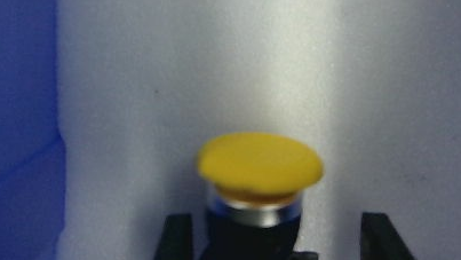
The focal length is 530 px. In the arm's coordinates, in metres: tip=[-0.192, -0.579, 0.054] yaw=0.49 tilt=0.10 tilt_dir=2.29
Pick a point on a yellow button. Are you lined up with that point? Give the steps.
Yellow button: pixel (251, 166)
Spot straight below the gripper: (275, 244)
Gap right in the image ~ -0.007 m
Gap up in the image ~ 0.022 m
Image right, in the arm's axes = (cos(yaw), sin(yaw)) = (cos(0.49), sin(0.49)) = (0.882, 0.471)
Image up, in the arm's axes = (-sin(yaw), cos(yaw)) = (-0.471, 0.882)
Move = gap right * image right + gap up * image up = -0.007 * (0.882, 0.471) + 0.022 * (-0.471, 0.882) = (-0.017, 0.016) m
New position = tip + move = (-0.192, -0.579) + (-0.017, 0.016) = (-0.209, -0.563) m
Length of the move = sqrt((-0.017)**2 + 0.016**2) = 0.023 m
Lined up (within 0.02 m)? 0.023 >= 0.02, so no
